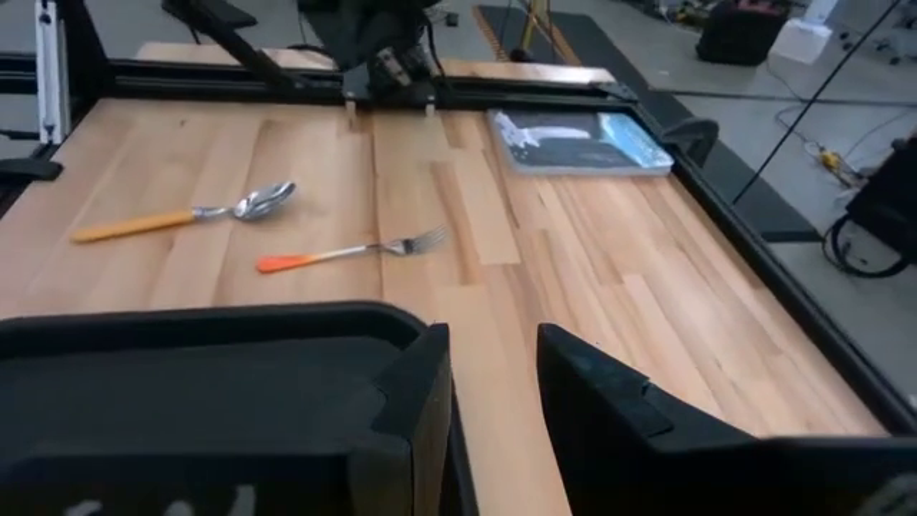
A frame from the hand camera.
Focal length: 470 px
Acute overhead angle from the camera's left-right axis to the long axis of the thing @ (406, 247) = 23°
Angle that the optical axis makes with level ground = 45°
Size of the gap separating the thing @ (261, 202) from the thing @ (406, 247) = 5 cm
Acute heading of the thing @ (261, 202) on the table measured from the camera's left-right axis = 25°
